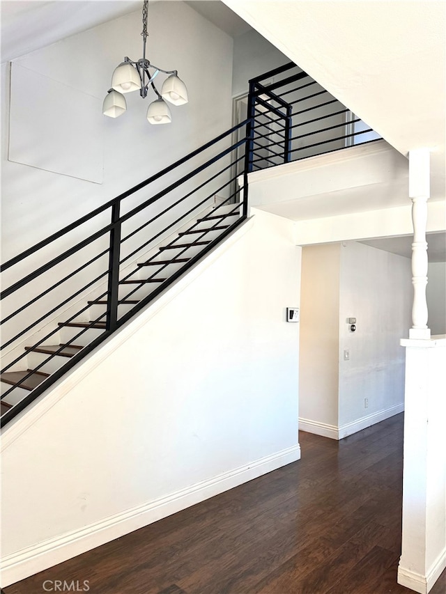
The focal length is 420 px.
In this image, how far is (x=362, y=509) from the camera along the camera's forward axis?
329 centimetres

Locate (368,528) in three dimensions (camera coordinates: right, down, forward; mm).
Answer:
(1044, 1662, 2996)

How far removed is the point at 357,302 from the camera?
219 inches

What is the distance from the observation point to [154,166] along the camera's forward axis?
4883 mm

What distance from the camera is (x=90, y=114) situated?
417cm

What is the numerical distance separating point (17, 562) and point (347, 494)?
2.54m

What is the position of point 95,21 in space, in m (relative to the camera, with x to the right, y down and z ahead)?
(-1.07, -2.32, 3.50)

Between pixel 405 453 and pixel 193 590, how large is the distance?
1441 millimetres

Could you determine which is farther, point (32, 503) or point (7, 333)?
point (7, 333)

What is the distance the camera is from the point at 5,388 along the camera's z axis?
322 centimetres

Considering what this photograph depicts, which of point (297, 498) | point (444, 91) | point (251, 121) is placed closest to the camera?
point (444, 91)

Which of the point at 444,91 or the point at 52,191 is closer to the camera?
the point at 444,91

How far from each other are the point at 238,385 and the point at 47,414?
1.75m

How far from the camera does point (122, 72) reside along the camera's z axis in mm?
3262

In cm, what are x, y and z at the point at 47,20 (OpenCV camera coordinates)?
(-107, -168, 253)

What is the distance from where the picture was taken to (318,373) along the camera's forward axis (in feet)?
17.7

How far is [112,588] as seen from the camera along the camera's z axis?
7.45 ft

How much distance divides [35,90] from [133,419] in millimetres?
3016

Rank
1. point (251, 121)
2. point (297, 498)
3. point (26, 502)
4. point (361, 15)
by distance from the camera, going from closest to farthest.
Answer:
point (361, 15), point (26, 502), point (297, 498), point (251, 121)

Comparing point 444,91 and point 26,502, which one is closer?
point 444,91

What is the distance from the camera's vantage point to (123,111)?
3.75m

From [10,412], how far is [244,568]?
1.65m

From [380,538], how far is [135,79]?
385 cm
